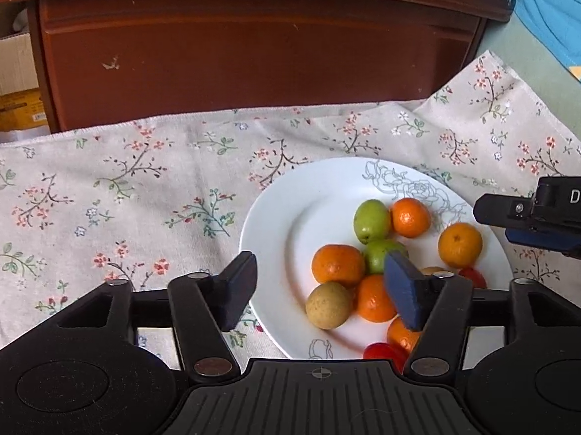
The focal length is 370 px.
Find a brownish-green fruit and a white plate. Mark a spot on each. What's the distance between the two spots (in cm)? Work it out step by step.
Brownish-green fruit: pixel (329, 304), depth ≈ 19.6 cm
White plate: pixel (282, 224), depth ≈ 25.5 cm
Offset across the image ≈ 4.9 cm
Depth offset = 25.5 − 19.6 = 5.9 cm
Total distance = √(offset across the image² + depth offset²) = √(4.9² + 5.9²) = 7.7 cm
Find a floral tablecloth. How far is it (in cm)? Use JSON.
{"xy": [99, 204], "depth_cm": 24.2}
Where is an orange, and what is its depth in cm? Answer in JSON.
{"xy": [374, 298], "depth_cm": 20.5}
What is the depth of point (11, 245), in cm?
19.4
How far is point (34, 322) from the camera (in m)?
0.164
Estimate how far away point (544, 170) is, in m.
0.323
